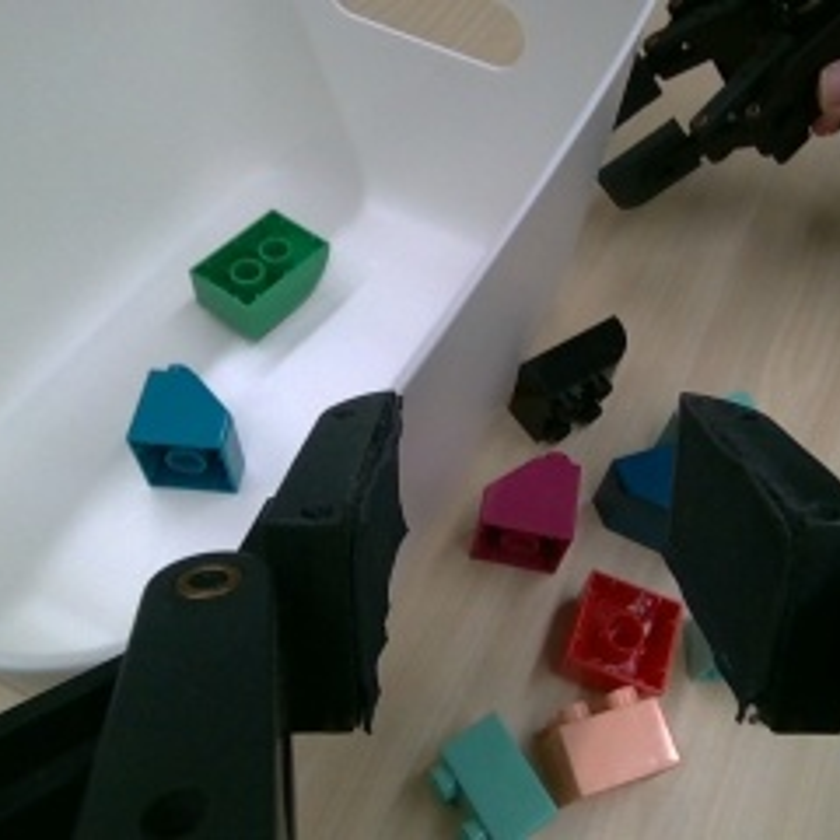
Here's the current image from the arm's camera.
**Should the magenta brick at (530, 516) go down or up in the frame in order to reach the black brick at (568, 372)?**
up

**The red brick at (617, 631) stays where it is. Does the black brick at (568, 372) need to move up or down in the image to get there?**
down

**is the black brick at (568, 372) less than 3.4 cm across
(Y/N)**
N

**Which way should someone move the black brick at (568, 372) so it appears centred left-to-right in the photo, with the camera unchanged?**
left

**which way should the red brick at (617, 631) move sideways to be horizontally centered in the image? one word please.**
left

